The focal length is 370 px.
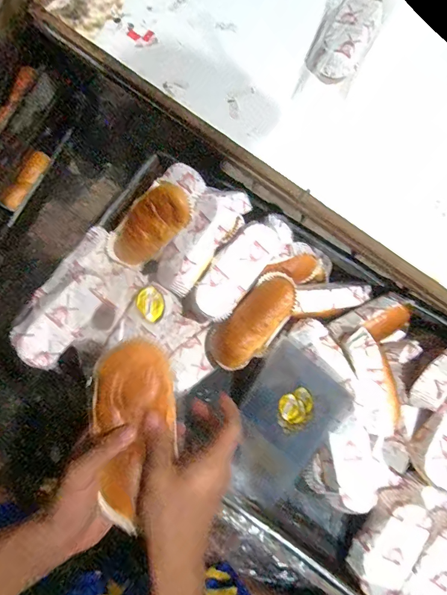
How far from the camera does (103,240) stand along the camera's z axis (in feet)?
1.72

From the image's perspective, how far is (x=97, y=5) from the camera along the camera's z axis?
56.2 centimetres

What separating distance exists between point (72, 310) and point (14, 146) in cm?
37.8

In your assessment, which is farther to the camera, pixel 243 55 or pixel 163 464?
pixel 243 55

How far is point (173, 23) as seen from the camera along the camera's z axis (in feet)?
1.84

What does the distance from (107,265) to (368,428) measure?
0.43 m

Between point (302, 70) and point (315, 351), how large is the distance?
0.41 meters

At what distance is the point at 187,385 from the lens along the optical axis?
0.53 meters

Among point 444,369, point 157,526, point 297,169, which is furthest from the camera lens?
point 297,169

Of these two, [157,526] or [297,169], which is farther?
[297,169]

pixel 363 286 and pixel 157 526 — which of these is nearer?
pixel 157 526

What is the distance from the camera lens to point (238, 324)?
1.676 ft

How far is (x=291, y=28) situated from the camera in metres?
0.59

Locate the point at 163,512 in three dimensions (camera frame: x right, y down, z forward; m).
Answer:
(-0.046, 0.166, 0.285)

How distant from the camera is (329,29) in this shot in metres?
0.53

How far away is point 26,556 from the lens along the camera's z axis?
28.4 centimetres

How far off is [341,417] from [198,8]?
637 mm

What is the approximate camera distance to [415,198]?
1.646ft

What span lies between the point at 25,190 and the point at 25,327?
376 millimetres

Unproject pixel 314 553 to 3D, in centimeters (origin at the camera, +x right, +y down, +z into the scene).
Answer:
(12.8, 36.3, 52.4)

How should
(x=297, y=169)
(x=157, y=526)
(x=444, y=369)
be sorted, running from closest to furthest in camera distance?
1. (x=157, y=526)
2. (x=444, y=369)
3. (x=297, y=169)

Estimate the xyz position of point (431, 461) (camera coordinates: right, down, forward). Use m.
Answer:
(0.255, 0.201, 0.454)

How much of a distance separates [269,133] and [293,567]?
60.6 cm
